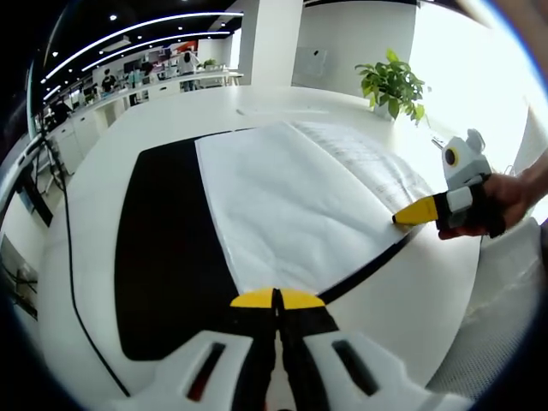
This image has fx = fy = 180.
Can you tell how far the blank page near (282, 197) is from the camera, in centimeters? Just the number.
19.2
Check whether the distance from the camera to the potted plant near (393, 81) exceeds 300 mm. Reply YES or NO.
YES
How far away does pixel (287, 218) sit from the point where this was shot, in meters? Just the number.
0.171
